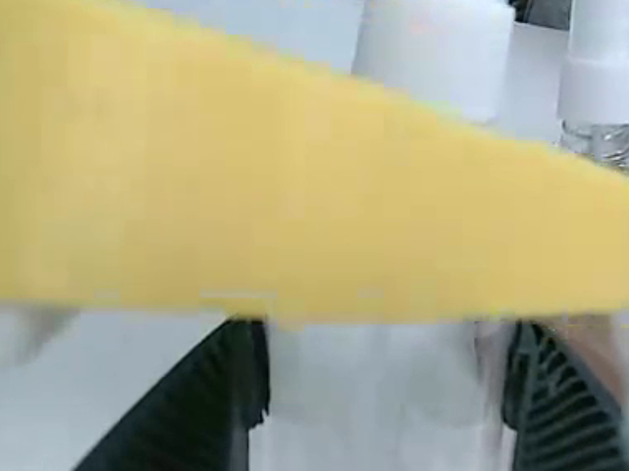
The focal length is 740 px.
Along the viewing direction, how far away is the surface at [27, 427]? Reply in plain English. It's about 30.0cm away.
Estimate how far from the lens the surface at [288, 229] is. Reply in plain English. That's 5.8cm.
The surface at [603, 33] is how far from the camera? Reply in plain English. About 17.2cm from the camera.
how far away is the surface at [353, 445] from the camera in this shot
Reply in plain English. Close to 12.3cm.
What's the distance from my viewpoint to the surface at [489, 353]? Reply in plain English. About 12.0cm from the camera.
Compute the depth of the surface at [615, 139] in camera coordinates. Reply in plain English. That's 18.3cm.
